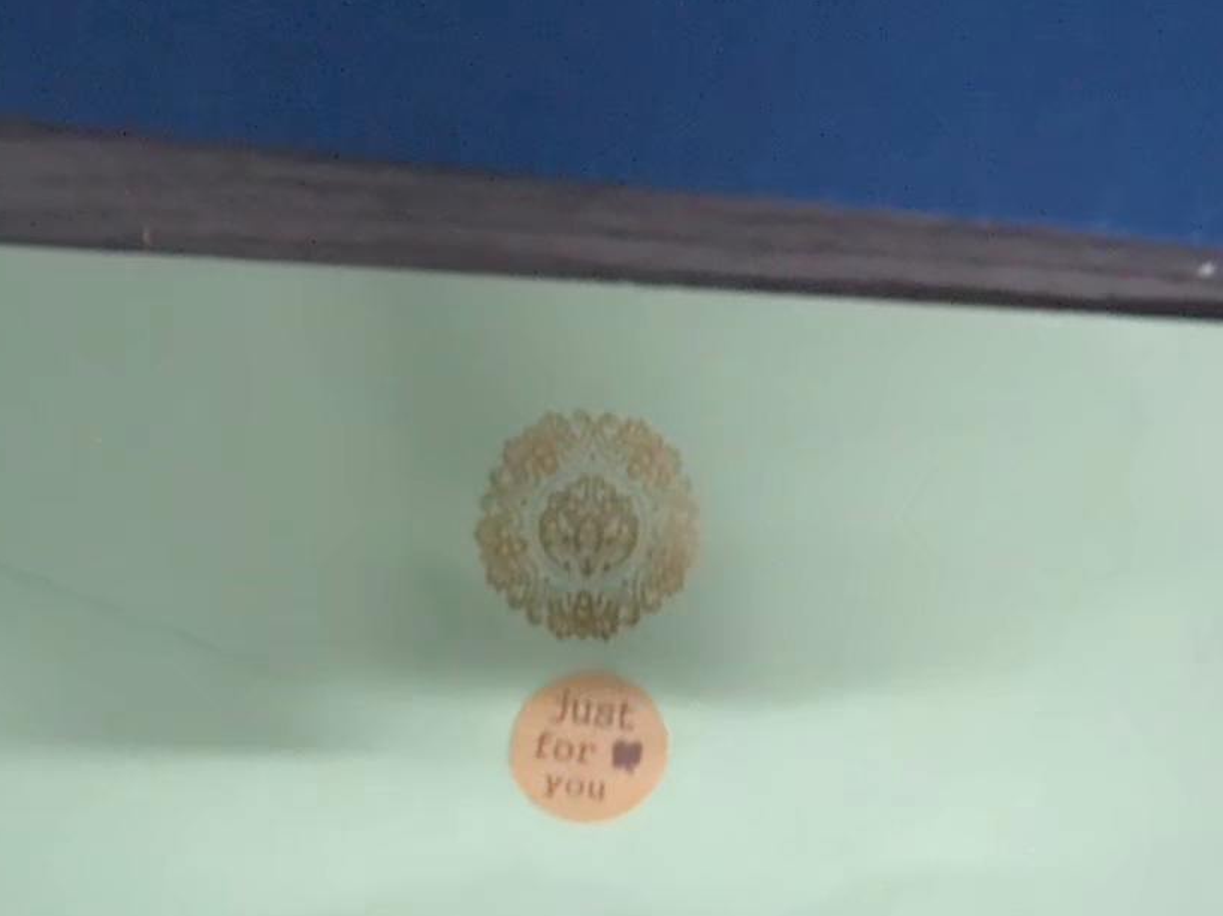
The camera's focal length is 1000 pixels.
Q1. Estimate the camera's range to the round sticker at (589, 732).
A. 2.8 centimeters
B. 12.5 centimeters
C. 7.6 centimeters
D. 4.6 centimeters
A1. B.

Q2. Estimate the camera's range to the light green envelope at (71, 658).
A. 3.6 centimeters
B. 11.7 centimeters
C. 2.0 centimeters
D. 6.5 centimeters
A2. B.

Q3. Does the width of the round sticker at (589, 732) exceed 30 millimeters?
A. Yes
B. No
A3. B.

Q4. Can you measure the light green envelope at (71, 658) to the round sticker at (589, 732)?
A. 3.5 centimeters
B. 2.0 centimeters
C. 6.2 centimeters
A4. C.

